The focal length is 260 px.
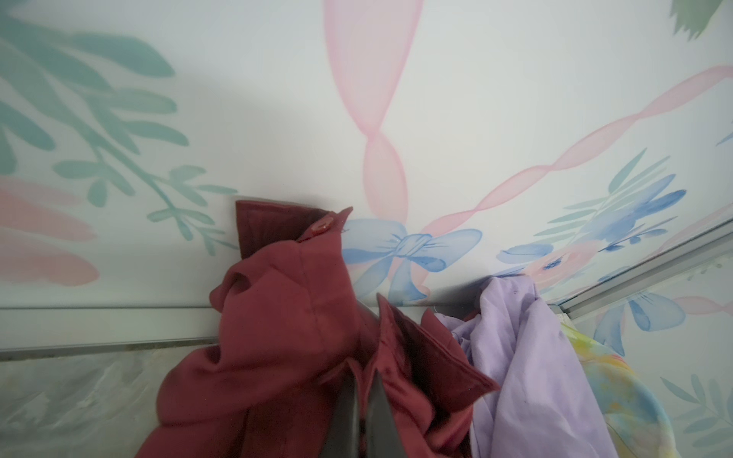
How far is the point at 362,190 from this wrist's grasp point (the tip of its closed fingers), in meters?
0.093

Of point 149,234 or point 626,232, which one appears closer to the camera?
point 149,234

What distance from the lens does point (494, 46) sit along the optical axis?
0.108 metres

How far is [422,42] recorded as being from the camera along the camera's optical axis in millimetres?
100

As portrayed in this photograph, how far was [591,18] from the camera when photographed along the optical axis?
4.31 inches

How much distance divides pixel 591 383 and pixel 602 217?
15.9 cm

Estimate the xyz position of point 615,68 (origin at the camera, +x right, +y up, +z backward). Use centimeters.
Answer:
(13.1, 8.0, -13.2)

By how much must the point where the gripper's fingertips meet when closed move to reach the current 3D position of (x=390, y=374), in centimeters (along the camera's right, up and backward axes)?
(1.3, -0.3, -1.2)

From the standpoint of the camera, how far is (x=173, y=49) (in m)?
0.082

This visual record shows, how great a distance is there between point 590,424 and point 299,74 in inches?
12.02

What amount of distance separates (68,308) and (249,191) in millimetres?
128

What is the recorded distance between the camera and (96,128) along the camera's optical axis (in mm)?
92

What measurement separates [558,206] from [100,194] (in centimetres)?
31.0

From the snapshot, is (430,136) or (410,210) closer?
(430,136)

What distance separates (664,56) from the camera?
134 mm

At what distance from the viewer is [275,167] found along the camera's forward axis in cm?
12.3

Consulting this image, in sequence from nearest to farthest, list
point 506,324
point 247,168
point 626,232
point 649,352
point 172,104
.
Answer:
point 172,104, point 247,168, point 506,324, point 626,232, point 649,352

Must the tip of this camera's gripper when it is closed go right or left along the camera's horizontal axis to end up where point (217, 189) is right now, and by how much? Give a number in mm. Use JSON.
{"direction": "left", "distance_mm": 68}

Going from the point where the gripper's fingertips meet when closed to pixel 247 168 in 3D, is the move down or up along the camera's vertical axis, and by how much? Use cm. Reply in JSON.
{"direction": "up", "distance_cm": 7.9}

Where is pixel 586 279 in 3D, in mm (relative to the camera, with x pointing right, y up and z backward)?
(390, -73, -442)

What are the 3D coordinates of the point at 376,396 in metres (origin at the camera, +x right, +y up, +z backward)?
(0.005, -0.045, -0.076)

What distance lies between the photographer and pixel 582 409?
0.212m

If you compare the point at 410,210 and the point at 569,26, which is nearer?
the point at 569,26

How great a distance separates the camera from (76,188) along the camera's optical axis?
0.105 meters

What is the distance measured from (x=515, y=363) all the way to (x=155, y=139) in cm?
27.6

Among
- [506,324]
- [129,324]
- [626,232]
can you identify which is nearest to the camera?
[129,324]

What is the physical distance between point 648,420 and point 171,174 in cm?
38.1
